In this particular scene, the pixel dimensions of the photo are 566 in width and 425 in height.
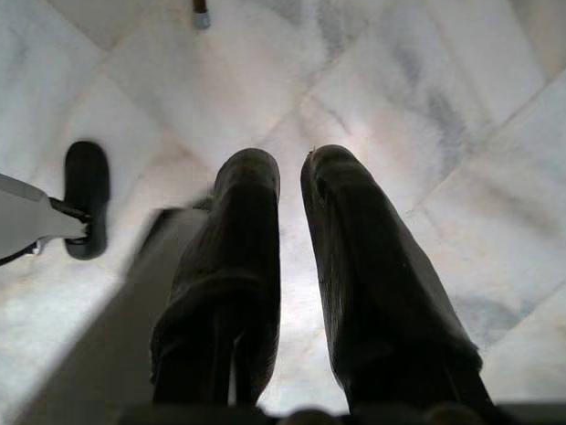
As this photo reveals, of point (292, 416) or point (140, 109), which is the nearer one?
point (292, 416)

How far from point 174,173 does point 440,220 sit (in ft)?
1.570

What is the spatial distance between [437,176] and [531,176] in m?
0.180

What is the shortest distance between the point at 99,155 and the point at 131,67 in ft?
0.492

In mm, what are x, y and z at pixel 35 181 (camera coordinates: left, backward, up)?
(405, -592, 51)

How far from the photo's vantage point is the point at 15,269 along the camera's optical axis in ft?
2.008

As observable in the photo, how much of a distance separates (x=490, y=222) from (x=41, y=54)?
813 millimetres

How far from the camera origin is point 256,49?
590 millimetres

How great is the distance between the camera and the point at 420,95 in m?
0.626

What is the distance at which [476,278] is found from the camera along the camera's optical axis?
701 millimetres

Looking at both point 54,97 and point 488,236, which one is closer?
point 54,97

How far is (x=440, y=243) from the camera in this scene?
68.0 cm

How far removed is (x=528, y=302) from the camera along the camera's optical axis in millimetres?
724

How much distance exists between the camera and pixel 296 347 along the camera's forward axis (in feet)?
2.243

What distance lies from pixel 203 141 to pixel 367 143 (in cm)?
27.9

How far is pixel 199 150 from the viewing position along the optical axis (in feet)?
2.004

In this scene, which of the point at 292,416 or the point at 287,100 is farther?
the point at 287,100

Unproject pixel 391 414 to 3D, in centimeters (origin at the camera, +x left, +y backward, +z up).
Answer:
(-2.3, -7.8, -4.3)

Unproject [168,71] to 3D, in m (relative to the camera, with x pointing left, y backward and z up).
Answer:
(0.184, -0.583, 0.225)

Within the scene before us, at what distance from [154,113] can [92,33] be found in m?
0.151

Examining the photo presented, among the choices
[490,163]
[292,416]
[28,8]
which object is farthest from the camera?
[490,163]

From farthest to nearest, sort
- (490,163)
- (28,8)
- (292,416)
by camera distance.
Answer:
(490,163), (28,8), (292,416)

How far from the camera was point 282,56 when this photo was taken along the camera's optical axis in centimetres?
59.5
